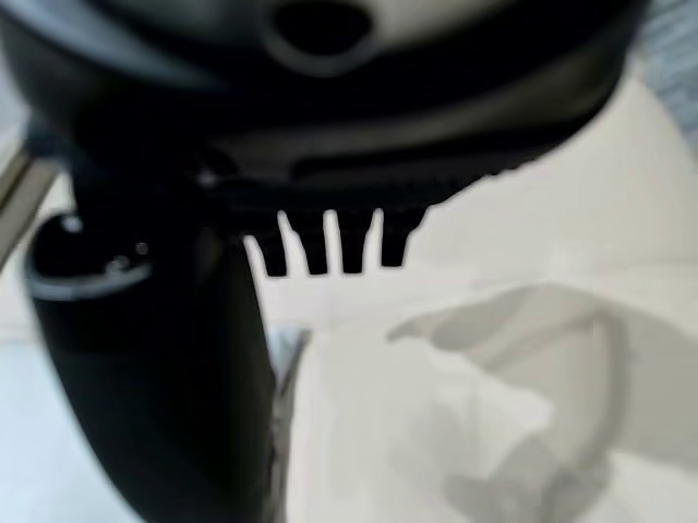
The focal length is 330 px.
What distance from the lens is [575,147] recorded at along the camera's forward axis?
0.823ft

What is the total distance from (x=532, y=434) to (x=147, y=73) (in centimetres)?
25.1

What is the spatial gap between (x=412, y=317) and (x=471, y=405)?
0.092 m

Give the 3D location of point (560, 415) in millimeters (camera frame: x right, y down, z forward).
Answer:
(128, 86, 199)

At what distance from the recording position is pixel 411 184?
67 mm

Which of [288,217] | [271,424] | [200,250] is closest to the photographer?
[200,250]

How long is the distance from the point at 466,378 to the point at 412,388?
5.1cm

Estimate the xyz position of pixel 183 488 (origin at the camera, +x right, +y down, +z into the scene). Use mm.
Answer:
(-36, 48, 73)

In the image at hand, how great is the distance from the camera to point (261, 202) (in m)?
0.071

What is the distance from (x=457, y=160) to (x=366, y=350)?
291mm

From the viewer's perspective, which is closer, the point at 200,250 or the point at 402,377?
the point at 200,250

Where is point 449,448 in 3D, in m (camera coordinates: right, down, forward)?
(0.074, 0.129, 0.241)

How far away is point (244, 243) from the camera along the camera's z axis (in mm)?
77

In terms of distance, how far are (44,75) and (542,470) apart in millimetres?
263

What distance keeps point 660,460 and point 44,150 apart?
0.258 meters

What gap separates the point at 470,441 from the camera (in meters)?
0.232

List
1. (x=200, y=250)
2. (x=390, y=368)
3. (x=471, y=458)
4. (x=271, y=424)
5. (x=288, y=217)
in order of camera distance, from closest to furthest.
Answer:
(x=200, y=250)
(x=271, y=424)
(x=288, y=217)
(x=471, y=458)
(x=390, y=368)

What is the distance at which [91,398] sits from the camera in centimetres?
6.1

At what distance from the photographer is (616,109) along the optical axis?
0.241 metres

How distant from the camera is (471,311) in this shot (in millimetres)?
267

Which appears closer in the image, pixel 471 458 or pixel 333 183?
pixel 333 183

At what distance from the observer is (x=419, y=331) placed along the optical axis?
29.7 cm

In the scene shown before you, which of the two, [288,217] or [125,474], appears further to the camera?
[288,217]
